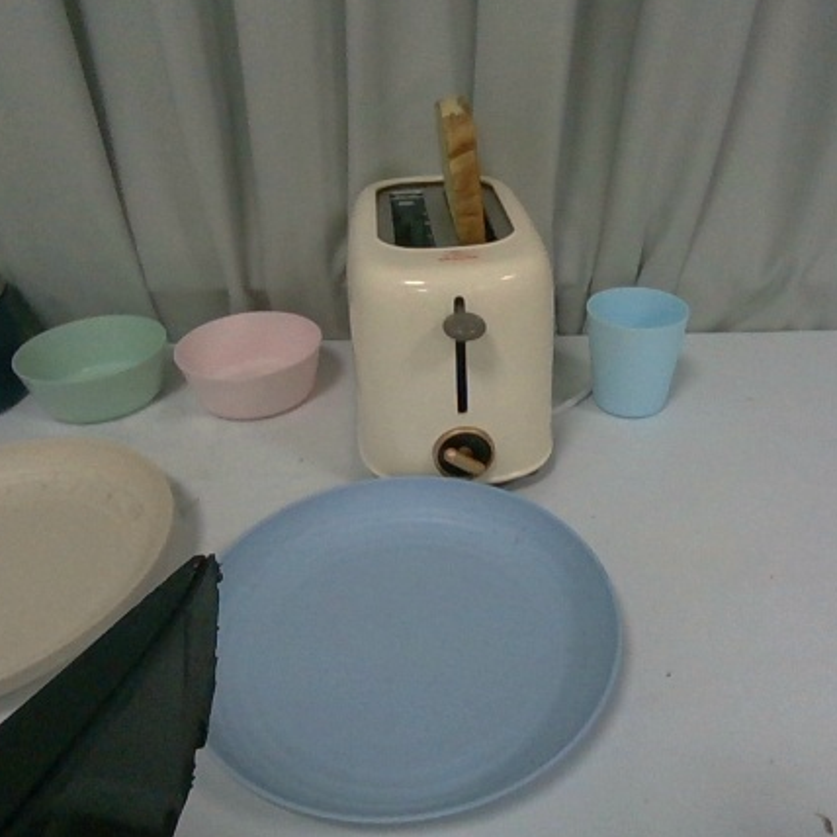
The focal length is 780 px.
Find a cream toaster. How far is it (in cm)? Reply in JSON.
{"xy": [452, 321], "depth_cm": 44.6}
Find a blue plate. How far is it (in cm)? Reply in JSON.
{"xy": [417, 644], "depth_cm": 41.0}
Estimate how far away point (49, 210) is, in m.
0.640
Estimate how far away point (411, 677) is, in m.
0.392
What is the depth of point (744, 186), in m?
0.633
